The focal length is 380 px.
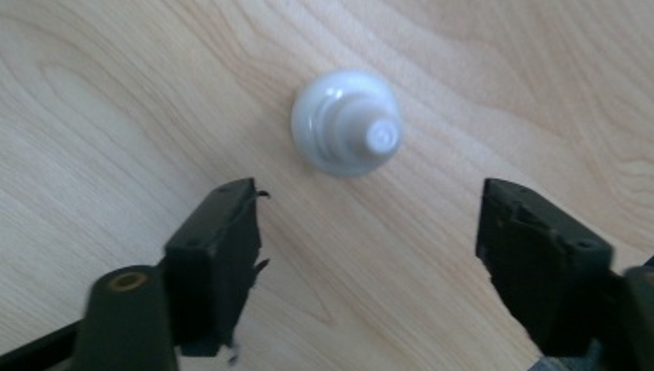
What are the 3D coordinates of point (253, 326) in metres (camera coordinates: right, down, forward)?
(-0.032, 0.062, 0.166)

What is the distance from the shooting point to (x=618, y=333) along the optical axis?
0.062 metres

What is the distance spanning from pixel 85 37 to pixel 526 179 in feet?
0.607

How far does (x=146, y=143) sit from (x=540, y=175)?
167mm

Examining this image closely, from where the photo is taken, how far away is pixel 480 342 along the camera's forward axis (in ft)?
0.597

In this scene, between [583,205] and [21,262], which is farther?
[583,205]

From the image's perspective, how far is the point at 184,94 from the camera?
14.2cm

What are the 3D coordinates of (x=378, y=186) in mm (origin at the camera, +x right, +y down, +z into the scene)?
(22, 0, 159)

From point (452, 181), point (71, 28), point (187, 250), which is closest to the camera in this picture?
point (187, 250)

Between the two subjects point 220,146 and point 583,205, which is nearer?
point 220,146

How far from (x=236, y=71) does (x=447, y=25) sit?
0.085 meters

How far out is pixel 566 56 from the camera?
15.5 cm

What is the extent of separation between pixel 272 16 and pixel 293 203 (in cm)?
7.2

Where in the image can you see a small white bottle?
[346,134]

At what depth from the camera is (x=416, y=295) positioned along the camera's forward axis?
17.2 cm

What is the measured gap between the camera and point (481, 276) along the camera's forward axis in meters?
0.174

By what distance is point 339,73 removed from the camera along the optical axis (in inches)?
5.61

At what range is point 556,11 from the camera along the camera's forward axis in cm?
15.0
